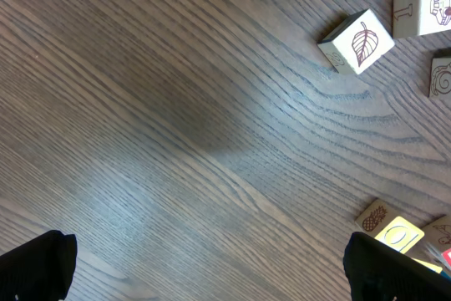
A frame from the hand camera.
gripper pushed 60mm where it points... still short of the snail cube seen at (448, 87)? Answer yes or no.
yes
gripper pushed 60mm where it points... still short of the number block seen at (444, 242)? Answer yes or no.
yes
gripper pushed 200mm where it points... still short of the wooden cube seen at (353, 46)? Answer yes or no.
no
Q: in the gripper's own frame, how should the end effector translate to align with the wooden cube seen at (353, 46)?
right by 102mm / up by 56mm
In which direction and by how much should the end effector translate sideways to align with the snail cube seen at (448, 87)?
right by 178mm
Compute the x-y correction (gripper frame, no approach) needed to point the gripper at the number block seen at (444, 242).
right by 205mm / down by 94mm
